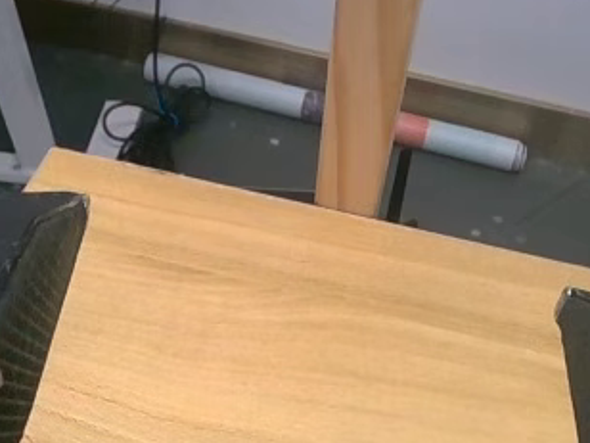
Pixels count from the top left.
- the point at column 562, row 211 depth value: 41.6 inches
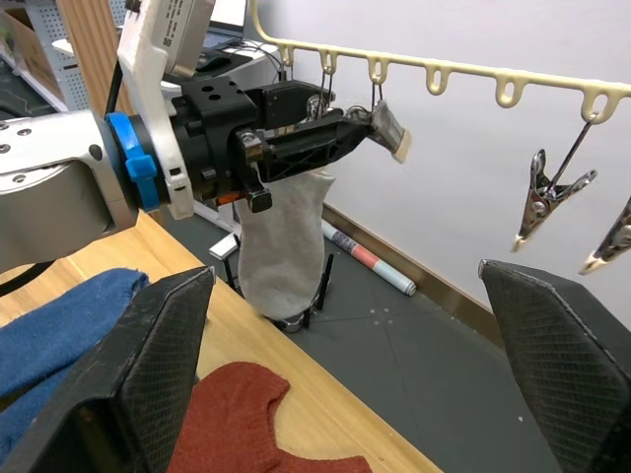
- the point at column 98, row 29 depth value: 15.7 inches
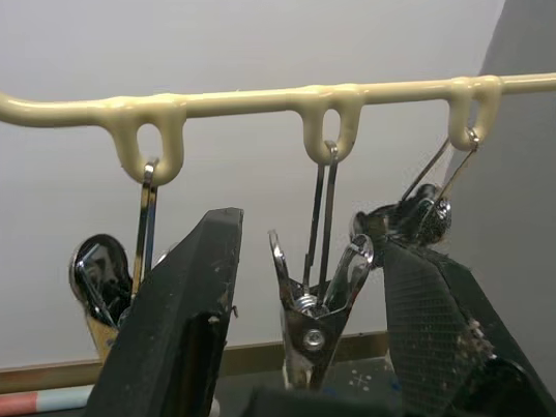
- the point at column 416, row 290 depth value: 3.4 inches
